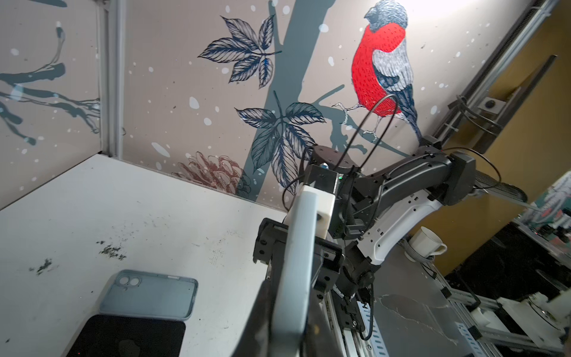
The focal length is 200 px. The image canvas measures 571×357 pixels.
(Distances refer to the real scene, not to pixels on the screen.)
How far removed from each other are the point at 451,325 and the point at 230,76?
976 mm

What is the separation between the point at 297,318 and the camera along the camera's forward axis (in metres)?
0.066

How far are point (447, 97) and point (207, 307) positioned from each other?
2.842 feet

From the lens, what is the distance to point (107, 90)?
0.571 meters

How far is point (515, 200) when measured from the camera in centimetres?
65.4

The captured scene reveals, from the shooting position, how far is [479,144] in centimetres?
60.4

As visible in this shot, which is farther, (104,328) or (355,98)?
(355,98)

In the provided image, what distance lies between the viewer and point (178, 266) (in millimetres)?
446

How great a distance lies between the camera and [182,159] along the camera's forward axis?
0.700m

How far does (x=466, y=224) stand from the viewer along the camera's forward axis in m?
1.019

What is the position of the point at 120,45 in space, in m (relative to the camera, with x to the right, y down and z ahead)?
(-0.434, -0.319, 0.531)

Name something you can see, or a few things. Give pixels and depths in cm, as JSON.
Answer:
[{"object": "empty blue case", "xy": [148, 294], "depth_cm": 38.1}, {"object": "black handset", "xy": [123, 337], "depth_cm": 32.0}]

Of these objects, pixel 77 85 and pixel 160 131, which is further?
pixel 160 131

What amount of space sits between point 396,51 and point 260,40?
1.229 feet

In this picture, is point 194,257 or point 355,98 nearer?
point 194,257

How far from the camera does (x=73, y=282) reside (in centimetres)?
35.2

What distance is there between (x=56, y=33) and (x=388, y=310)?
3.328 feet

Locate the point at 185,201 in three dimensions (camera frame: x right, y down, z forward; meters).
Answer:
(-0.295, 0.077, 0.600)
